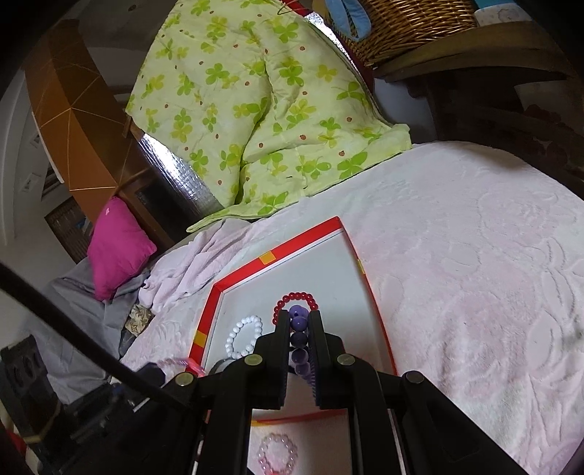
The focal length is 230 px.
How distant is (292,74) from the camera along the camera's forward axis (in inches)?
24.19

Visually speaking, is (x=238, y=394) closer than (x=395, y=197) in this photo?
Yes

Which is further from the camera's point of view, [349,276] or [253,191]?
[253,191]

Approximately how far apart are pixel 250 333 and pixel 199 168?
0.794m

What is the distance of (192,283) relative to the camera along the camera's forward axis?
0.572 metres

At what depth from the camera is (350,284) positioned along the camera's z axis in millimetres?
262

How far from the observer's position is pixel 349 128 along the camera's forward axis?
0.638 metres

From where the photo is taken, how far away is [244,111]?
66.9 centimetres

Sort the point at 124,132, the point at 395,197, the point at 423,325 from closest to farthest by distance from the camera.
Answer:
the point at 423,325 < the point at 395,197 < the point at 124,132

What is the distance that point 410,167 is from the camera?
40.8cm

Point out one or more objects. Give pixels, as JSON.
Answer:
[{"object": "purple bracelet", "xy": [299, 339]}, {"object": "pink bead bracelet", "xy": [277, 453]}, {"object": "red bracelet", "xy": [295, 297]}, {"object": "white bracelet", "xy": [242, 336]}]

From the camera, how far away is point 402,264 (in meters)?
0.244

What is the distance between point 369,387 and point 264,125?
861 mm

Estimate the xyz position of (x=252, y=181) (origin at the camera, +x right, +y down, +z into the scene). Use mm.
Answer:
(-162, -281, 787)

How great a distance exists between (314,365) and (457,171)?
416mm

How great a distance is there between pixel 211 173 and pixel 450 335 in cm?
90.8

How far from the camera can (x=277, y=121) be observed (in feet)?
2.312

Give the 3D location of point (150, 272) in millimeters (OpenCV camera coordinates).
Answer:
(-543, 55, 713)
